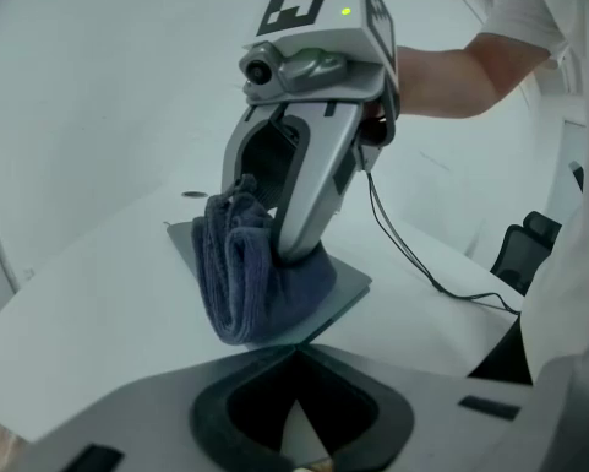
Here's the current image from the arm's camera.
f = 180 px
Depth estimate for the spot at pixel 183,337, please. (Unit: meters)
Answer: 0.10
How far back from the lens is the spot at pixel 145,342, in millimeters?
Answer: 84
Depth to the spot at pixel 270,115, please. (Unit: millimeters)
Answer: 118
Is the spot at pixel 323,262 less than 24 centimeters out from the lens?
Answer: Yes
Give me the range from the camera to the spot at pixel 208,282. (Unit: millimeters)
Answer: 91
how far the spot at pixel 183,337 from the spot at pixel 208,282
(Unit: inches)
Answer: 2
